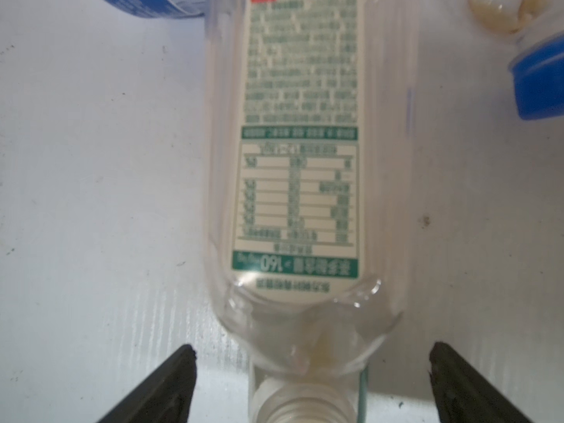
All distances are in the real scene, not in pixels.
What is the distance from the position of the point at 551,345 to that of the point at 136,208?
197 millimetres

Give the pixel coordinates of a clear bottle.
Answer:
[301, 165]

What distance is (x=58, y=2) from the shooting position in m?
0.15

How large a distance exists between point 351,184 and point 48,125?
16.4 cm

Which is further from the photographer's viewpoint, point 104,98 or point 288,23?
point 104,98

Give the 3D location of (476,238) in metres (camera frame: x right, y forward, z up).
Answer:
(0.085, 0.105, -0.011)

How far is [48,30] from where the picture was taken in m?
0.15

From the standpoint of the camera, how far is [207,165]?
13.1cm

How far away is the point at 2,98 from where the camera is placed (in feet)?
0.51

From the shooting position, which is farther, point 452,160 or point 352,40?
point 452,160

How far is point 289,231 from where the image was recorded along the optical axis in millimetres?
67

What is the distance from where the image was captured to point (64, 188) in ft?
0.48

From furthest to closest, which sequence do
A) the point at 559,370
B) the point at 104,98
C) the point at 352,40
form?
the point at 104,98 > the point at 559,370 > the point at 352,40

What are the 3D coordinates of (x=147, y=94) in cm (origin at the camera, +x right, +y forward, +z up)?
(-6.6, 13.8, 5.4)

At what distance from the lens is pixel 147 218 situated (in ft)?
0.45

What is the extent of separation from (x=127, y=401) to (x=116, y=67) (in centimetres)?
13.9

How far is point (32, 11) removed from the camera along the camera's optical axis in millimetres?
153

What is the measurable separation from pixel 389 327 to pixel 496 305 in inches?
1.82
